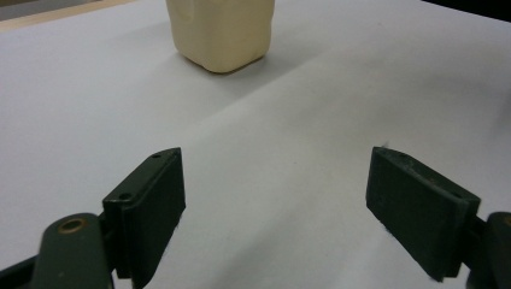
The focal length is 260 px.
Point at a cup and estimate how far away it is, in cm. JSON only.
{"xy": [222, 30], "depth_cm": 22.1}
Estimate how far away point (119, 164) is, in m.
0.18
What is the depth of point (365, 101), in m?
0.25
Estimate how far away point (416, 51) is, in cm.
32.6
